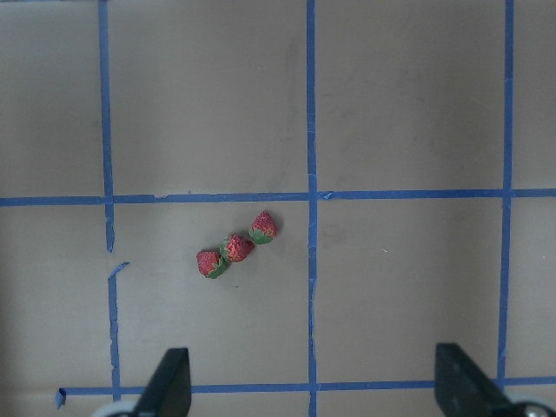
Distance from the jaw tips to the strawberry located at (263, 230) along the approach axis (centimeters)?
30.9
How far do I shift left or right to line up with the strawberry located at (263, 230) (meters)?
left 0.034
